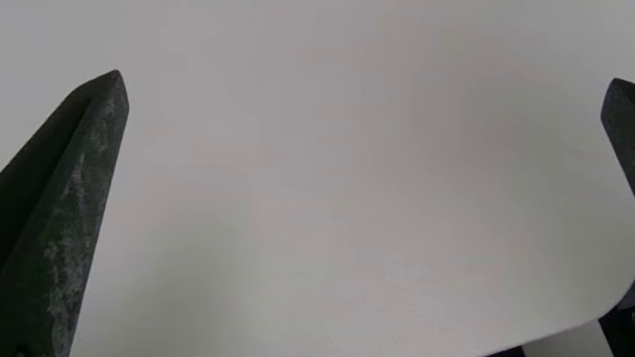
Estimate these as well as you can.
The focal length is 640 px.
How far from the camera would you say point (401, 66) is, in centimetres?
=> Point (401, 66) sits about 30.5 cm away.
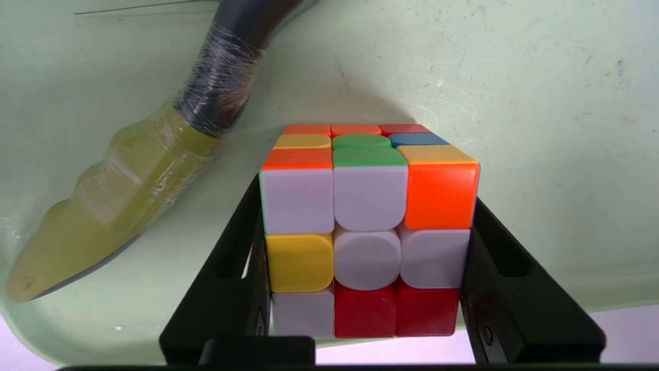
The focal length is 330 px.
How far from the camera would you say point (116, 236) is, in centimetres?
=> Point (116, 236) sits about 11.6 cm away.
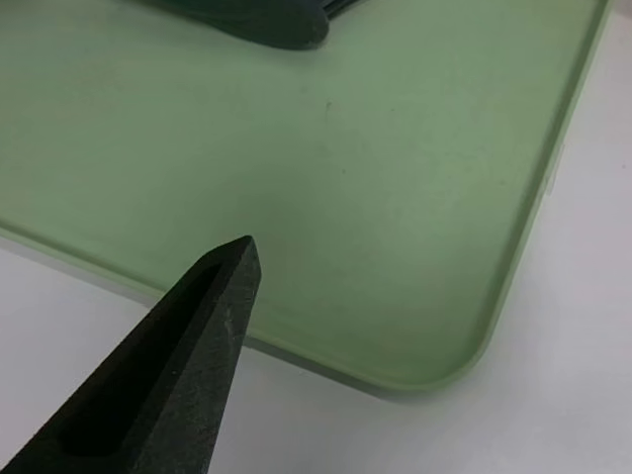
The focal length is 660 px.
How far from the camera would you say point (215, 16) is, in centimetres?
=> Point (215, 16) sits about 32.3 cm away.
